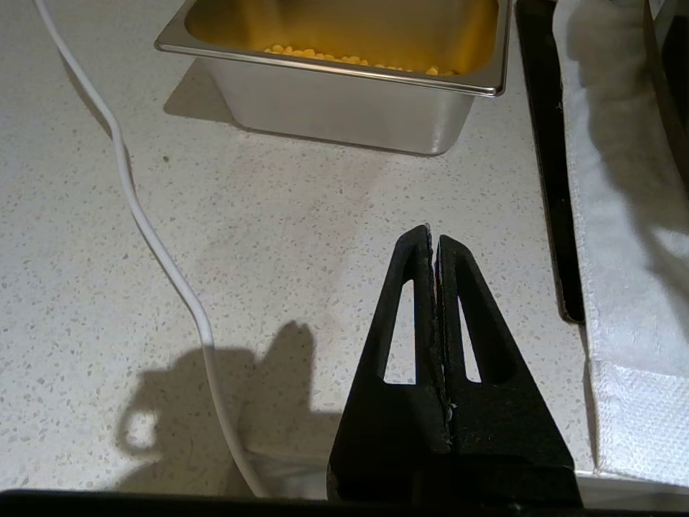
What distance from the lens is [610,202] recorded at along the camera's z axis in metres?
0.36

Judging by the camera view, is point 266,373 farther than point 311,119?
No

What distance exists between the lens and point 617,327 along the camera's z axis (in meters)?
0.31

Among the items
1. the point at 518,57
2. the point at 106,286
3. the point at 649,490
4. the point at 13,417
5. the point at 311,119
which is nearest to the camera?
the point at 649,490

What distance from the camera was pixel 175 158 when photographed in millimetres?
413

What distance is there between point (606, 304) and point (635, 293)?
2.6 centimetres

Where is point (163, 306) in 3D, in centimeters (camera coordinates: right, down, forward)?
(-12.5, 3.3, 33.4)

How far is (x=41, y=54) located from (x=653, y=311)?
1.973 ft

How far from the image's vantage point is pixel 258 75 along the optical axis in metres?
0.36

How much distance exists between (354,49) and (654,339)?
1.221 feet

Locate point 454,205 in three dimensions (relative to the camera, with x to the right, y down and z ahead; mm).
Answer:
(90, -44, 375)

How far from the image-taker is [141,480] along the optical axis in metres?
0.27

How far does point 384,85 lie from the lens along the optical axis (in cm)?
34.1

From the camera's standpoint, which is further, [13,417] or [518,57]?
[518,57]

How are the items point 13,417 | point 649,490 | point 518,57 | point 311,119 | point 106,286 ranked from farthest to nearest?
1. point 518,57
2. point 311,119
3. point 106,286
4. point 13,417
5. point 649,490

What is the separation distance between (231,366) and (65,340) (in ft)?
0.38

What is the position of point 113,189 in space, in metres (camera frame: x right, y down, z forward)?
(-0.187, -0.056, 0.396)

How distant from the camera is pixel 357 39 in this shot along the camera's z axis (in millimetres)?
460

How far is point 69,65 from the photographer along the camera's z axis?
483 mm

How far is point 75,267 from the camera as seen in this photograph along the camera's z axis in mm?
356

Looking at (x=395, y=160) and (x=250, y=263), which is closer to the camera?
(x=250, y=263)

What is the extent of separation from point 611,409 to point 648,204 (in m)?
0.18

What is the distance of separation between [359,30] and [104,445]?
1.325 ft
